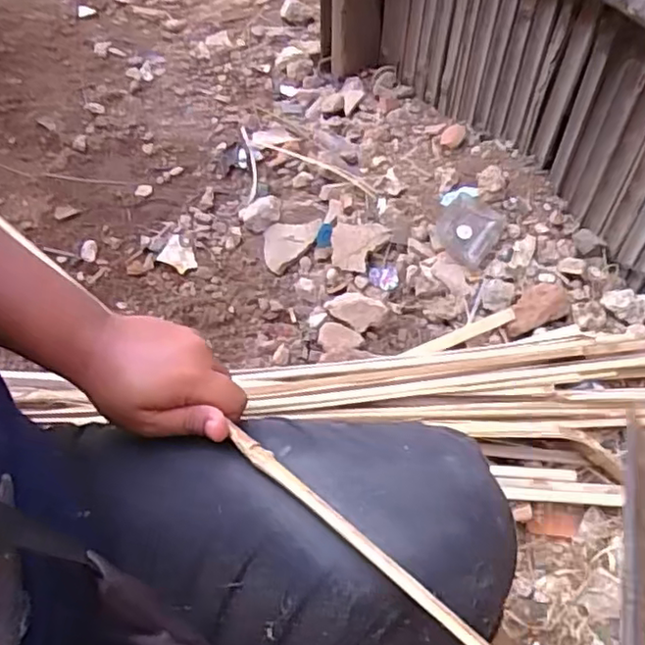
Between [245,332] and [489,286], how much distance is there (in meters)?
0.387

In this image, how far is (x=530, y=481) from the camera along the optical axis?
0.793 meters

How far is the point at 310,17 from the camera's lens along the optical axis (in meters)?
1.552

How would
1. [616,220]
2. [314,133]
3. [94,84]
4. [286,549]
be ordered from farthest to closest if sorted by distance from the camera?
[94,84], [314,133], [616,220], [286,549]

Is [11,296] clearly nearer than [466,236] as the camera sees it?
Yes

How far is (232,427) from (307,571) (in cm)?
10.8

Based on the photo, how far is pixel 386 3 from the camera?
1.334 meters

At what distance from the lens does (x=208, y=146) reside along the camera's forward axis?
4.213 ft

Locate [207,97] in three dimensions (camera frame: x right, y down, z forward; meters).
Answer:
(-0.248, -0.484, 1.372)

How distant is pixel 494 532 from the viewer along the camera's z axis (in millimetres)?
397

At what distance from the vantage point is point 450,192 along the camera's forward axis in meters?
1.078

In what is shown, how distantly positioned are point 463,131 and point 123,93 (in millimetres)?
743

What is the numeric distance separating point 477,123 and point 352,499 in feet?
3.099

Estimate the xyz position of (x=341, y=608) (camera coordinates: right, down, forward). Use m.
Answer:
(0.011, 0.171, 0.381)

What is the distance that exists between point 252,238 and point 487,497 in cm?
78.9

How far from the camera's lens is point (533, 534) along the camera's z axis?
790 mm

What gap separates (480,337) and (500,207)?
26.2 centimetres

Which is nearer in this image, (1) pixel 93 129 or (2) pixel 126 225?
(2) pixel 126 225

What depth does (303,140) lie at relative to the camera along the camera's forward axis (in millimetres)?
1238

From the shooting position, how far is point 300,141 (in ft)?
4.064

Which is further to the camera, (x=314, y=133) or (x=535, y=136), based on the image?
(x=314, y=133)

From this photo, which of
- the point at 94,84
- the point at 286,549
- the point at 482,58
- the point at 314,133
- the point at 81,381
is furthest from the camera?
the point at 94,84

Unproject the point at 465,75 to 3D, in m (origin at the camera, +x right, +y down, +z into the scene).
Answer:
(0.261, -0.452, 1.167)
